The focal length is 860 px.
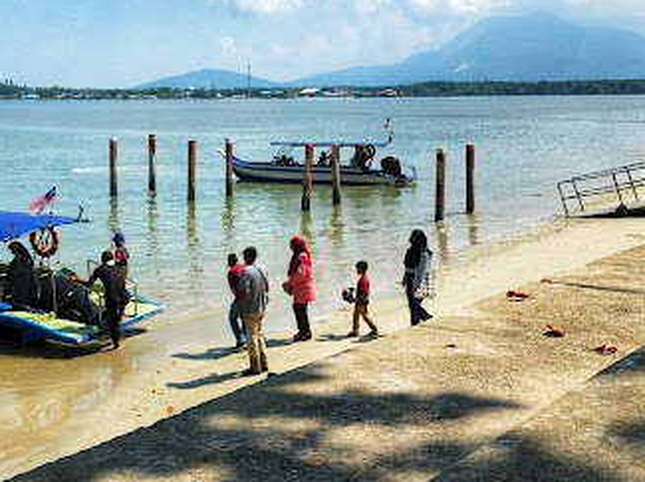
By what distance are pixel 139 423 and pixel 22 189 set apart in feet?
116

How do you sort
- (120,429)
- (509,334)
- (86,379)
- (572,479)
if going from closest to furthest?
(572,479), (509,334), (120,429), (86,379)

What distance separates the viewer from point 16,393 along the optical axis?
44.0ft

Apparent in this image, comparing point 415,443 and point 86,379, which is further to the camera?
point 86,379

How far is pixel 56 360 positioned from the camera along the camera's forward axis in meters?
15.1

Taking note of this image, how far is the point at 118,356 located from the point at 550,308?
34.8 ft

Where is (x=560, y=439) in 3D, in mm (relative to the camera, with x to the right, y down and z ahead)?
(814, 680, 3156)

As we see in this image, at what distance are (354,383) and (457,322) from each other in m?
1.43

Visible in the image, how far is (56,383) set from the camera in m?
13.9

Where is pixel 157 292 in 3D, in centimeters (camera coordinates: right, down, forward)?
(-396, 124, 2059)

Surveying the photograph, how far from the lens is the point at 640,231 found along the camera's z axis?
2592 cm

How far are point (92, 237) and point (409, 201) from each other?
50.3 ft

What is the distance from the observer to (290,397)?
4.11 m

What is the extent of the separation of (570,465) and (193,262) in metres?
22.1

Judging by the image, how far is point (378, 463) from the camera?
354cm

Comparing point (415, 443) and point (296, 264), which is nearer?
point (415, 443)

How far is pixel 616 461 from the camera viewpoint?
9.77ft

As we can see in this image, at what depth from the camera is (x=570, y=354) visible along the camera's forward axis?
5039 millimetres

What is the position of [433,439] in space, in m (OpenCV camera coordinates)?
(0.46, 0.83, 3.79)

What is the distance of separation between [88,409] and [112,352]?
2.78 meters

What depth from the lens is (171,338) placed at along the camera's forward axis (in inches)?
638

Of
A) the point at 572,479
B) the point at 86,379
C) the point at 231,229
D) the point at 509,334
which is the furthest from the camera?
the point at 231,229

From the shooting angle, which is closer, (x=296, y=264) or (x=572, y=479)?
(x=572, y=479)
